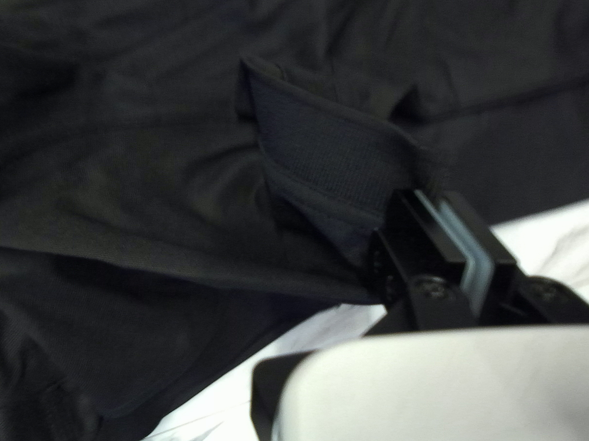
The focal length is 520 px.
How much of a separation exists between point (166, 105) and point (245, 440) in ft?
0.654

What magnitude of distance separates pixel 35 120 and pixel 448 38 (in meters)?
0.237

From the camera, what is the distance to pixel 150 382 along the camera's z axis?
0.771 feet

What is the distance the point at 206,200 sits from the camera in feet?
0.818

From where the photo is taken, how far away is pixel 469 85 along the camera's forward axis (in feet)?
1.065

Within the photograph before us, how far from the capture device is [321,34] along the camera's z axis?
0.927 ft

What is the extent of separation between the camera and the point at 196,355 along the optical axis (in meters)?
0.256

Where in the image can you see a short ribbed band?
[335,147]

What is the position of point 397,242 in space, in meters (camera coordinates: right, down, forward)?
(0.027, 0.006, 0.142)

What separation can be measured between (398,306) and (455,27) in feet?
0.823

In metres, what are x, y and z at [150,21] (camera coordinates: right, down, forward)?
(-0.070, -0.097, 0.242)

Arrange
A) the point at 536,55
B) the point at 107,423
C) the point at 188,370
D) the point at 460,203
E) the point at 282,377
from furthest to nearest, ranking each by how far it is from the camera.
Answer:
1. the point at 536,55
2. the point at 188,370
3. the point at 107,423
4. the point at 460,203
5. the point at 282,377

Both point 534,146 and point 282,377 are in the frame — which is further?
point 534,146

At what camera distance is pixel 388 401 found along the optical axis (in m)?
0.071

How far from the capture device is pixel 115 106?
9.24 inches

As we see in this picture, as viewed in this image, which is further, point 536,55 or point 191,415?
point 536,55

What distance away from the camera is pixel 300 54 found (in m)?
0.278

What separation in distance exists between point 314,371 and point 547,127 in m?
0.349
